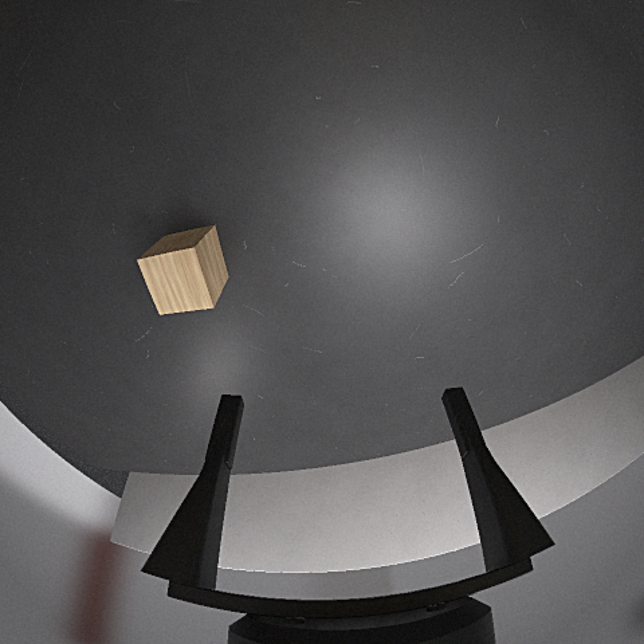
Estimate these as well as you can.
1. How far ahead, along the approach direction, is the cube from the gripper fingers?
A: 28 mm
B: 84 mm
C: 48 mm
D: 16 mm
B
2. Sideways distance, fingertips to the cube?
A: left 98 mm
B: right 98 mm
A
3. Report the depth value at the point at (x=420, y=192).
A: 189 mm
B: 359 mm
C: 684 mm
A
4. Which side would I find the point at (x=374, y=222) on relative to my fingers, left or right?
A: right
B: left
A
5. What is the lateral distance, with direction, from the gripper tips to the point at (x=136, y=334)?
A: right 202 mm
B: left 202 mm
B
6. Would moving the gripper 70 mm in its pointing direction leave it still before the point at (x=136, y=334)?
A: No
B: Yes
B
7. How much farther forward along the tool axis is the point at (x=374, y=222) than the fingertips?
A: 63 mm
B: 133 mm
B
